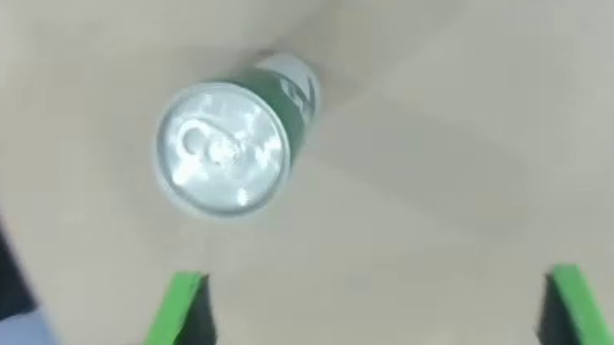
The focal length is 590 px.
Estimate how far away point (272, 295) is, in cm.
36.5
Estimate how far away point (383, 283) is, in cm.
36.0
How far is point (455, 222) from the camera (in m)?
0.349
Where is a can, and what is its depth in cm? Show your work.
Pixel: (232, 134)
Edge pixels: (171, 101), (295, 157)
Apparent size = sqrt((295 - 171)**2 + (157 - 101)**2) = 136 px
Real size ~ 5.0 cm
Distance from the camera = focal length * real size / apparent size = 590 * 5.0 / 136 = 21.7 cm
